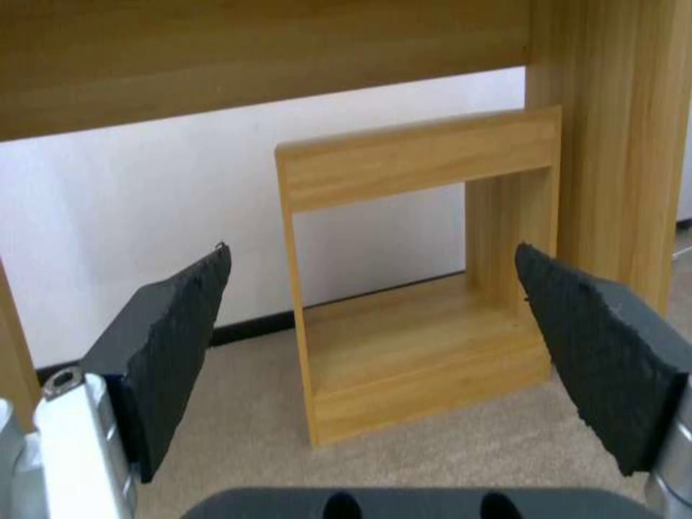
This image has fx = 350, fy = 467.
Estimate depth: the point at (273, 22). Measure in cm. -> Approximately 77.2 cm.
Can you see whether the point at (623, 367) or the point at (220, 30) is farther from the camera? -> The point at (220, 30).
Checking: how far is the point at (250, 99) from my camera right now? Measure in cm. -> Approximately 80.7 cm.
quick q: the point at (641, 136) under 100 cm from the cam? True or false? -> True.
Is the point at (646, 321) further back in the scene than the point at (327, 106)? True or false? -> False.
The point at (327, 106) and the point at (250, 99): distance? Measure in cm. -> Approximately 34.2 cm.
Roughly how far is the point at (646, 321) from the point at (273, 22) in the actual scene? Measure in cm. -> Approximately 83.2 cm.
